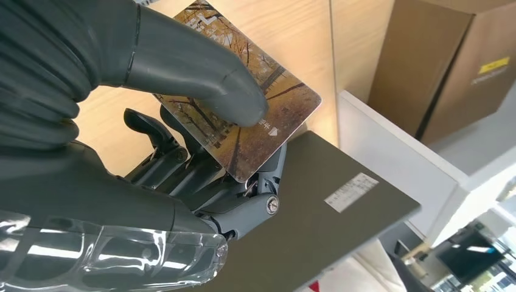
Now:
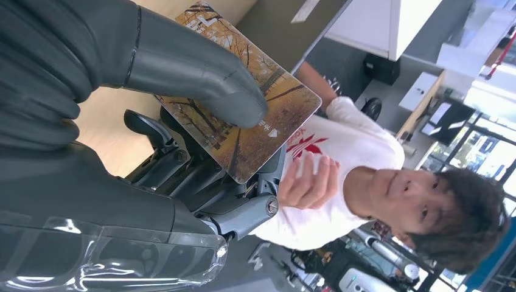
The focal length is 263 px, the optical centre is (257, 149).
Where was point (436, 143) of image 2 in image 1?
[450, 276]
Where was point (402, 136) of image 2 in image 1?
[415, 255]
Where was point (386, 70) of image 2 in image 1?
hidden
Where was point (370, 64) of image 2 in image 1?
hidden
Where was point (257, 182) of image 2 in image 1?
moved
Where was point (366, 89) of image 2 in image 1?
hidden
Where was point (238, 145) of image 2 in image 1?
moved
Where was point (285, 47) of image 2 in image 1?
[305, 236]
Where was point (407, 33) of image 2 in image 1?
[450, 230]
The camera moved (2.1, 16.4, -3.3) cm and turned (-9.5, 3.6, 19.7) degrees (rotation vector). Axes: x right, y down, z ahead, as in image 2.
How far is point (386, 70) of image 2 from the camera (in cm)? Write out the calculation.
Match in image 1: hidden, so can't triangulate
Depth ≈ 234.5 cm
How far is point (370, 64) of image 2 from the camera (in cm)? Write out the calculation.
Match in image 1: hidden, so can't triangulate
Depth ≈ 241.5 cm
